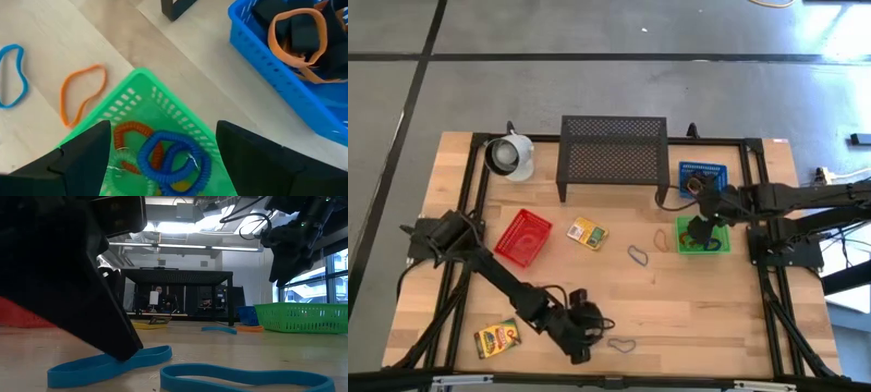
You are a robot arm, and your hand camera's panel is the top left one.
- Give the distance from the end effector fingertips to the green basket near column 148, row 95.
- 9.8cm, roughly.
